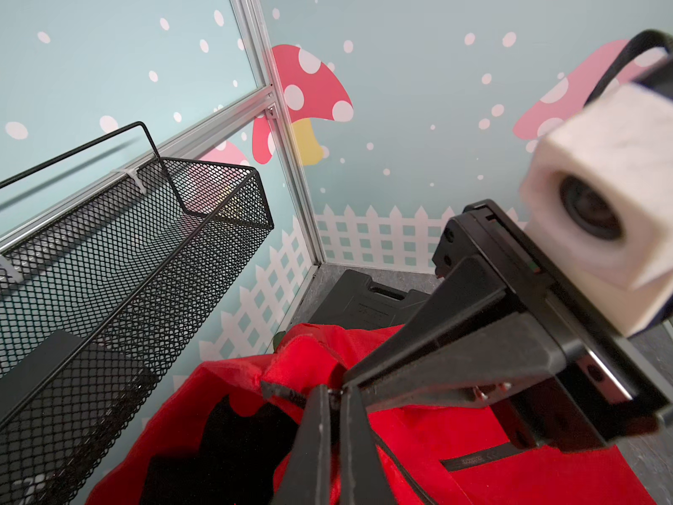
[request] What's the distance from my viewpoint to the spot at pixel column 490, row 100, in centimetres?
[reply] ~48.0 centimetres
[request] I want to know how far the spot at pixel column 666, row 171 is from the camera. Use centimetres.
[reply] ~5.1 centimetres
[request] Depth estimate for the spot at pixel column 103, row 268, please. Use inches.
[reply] ~12.6 inches
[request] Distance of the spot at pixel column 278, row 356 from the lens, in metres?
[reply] ~0.107 metres
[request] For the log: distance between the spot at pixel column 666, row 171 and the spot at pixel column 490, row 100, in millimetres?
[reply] ~527 millimetres
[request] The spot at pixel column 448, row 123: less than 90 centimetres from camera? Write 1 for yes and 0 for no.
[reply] 1
